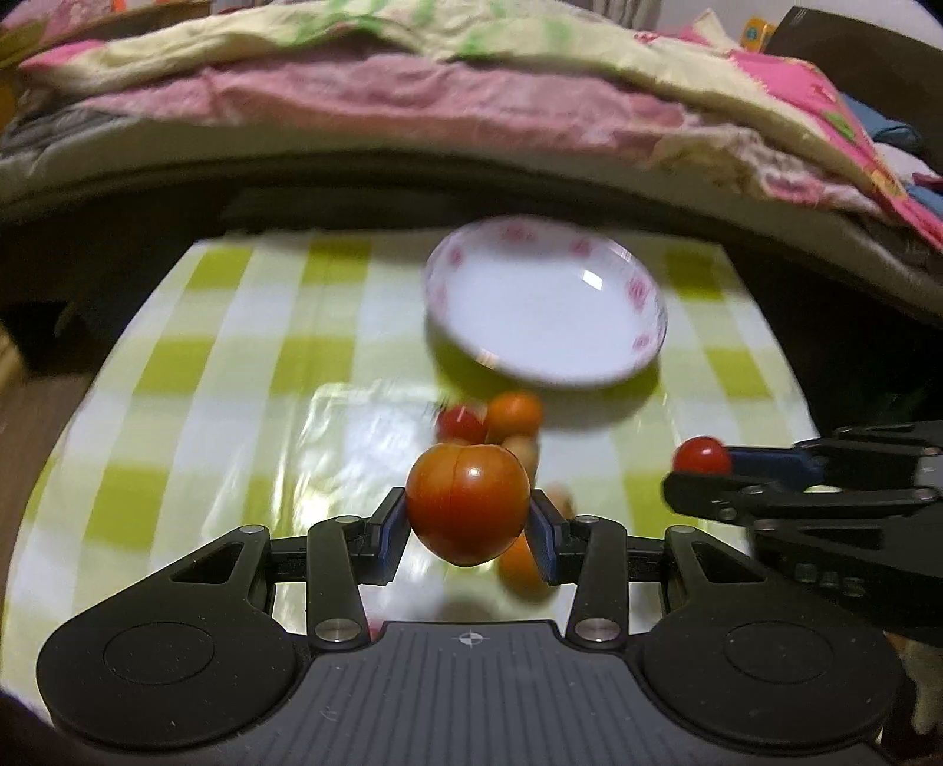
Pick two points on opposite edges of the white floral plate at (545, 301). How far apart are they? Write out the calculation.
Actual span ≈ 17.4 cm
Opposite edges: (426, 268), (665, 335)
Span in the image = √((665 - 426)² + (335 - 268)²) = 248 px
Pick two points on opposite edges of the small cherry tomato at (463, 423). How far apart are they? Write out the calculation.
Actual span ≈ 2.7 cm
Opposite edges: (436, 421), (485, 426)
Span in the image = √((485 - 436)² + (426 - 421)²) = 49 px
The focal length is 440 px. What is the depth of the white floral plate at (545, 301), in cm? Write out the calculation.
Depth = focal length × actual span / span in the image = 440 × 17.4 / 248 = 30.9 cm
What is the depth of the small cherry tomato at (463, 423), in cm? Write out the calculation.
Depth = focal length × actual span / span in the image = 440 × 2.7 / 49 = 24.2 cm
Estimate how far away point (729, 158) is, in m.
0.30
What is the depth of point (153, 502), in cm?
20.0
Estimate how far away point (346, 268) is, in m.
0.34
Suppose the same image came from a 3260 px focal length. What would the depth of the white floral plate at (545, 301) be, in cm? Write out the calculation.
Depth = focal length × actual span / span in the image = 3260 × 17.4 / 248 = 228.7 cm
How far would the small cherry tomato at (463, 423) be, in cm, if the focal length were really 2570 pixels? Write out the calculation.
Depth = focal length × actual span / span in the image = 2570 × 2.7 / 49 = 141.6 cm
